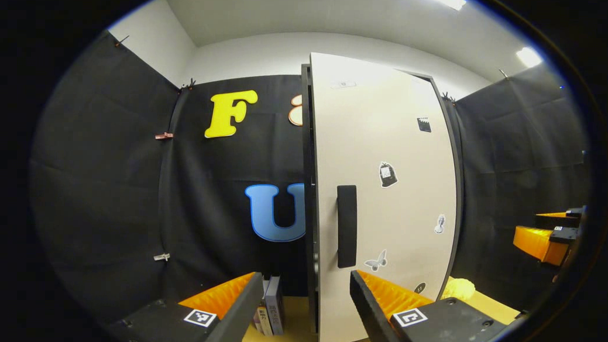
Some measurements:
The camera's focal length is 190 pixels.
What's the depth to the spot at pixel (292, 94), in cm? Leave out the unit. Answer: 94.7
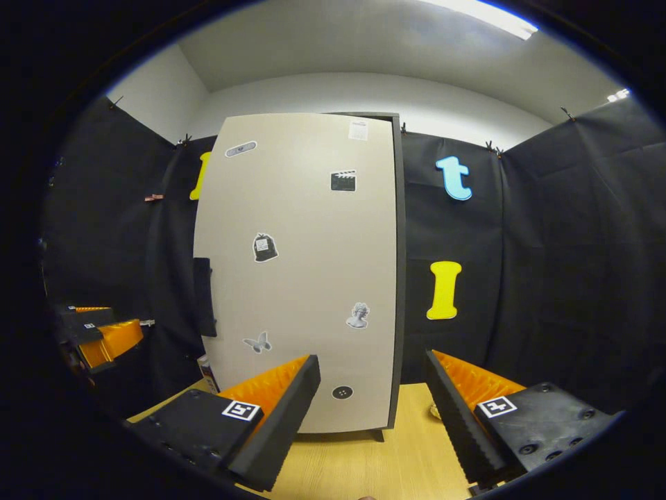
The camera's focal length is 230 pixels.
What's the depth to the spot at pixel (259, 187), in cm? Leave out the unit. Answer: 34.4
